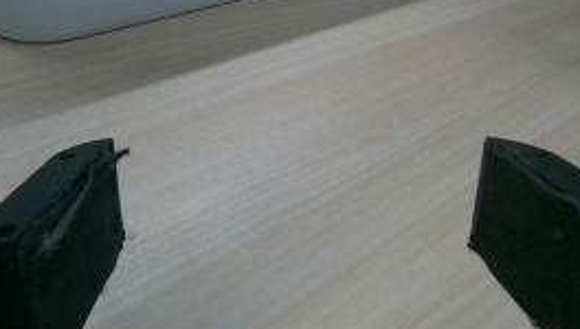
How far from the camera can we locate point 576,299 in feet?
0.25

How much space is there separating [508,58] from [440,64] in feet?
0.21

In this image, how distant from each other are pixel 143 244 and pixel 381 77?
0.15 m

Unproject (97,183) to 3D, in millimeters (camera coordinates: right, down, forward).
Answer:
(-33, 3, 79)

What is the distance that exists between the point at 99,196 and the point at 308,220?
0.365ft

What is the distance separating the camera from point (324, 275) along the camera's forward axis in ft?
0.57

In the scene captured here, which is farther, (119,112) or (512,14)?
(512,14)

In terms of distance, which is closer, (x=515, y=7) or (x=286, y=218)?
(x=286, y=218)

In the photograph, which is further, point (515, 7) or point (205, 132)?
point (515, 7)

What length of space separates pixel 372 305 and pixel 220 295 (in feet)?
0.18

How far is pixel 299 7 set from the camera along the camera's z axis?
0.834ft

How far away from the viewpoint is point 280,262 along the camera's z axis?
16.9 centimetres

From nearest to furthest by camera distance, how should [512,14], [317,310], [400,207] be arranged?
[317,310] < [400,207] < [512,14]

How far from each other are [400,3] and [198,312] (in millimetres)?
231

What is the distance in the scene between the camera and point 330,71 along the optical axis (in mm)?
236

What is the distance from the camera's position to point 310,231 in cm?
18.1

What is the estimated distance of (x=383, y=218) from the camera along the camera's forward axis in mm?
198

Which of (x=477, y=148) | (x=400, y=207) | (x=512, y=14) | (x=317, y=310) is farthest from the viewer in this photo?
(x=512, y=14)

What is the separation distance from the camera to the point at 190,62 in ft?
0.67

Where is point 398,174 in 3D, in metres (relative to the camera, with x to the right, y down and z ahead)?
(0.048, 0.004, 0.215)

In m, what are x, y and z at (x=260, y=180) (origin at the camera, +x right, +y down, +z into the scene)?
(-0.012, 0.006, 0.184)

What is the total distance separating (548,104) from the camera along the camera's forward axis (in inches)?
11.65

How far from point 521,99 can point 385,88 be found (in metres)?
0.10
